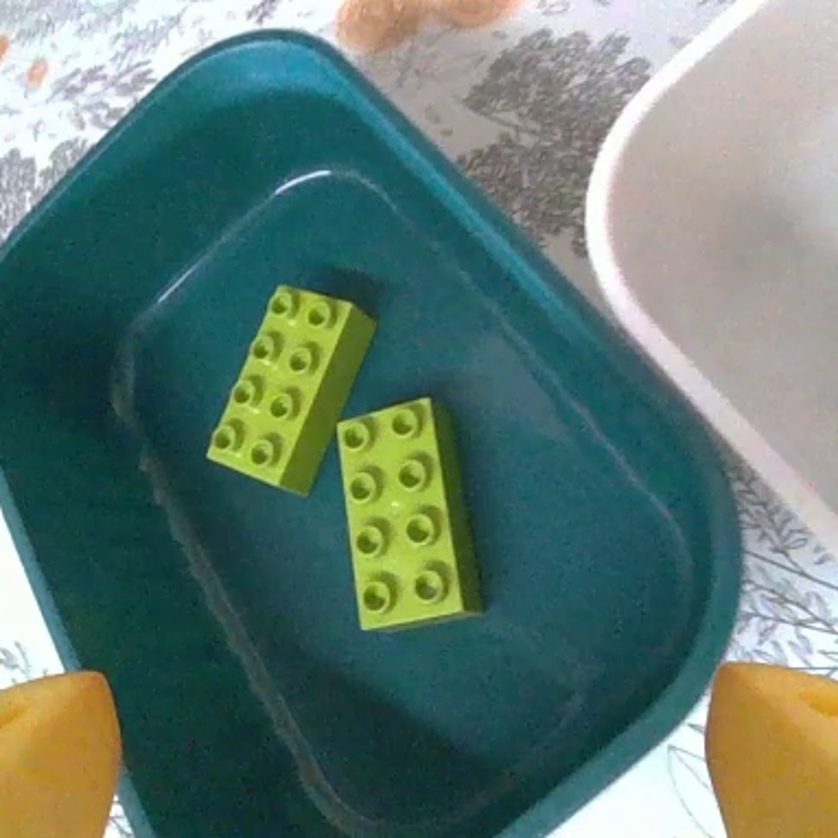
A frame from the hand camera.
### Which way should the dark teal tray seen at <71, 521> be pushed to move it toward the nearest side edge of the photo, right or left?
left

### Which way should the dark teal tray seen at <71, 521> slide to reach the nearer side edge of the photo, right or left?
left

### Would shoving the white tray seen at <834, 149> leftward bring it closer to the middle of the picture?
yes

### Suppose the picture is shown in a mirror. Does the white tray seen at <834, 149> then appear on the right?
no

